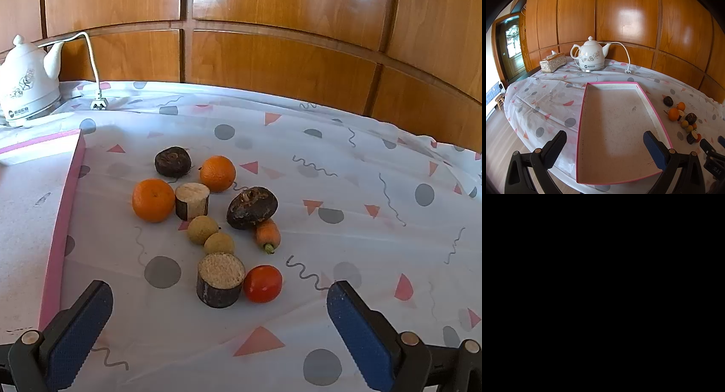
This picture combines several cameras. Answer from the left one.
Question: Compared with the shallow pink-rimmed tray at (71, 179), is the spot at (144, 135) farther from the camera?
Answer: yes

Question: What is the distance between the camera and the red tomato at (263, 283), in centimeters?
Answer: Close to 17.9 cm.

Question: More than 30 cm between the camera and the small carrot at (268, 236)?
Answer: no

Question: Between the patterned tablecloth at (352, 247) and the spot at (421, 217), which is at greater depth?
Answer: Probably the spot at (421, 217).

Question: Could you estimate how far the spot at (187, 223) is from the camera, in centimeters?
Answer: It's roughly 24.5 cm from the lens.

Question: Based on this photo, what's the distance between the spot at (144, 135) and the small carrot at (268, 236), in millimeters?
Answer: I get 249 mm.

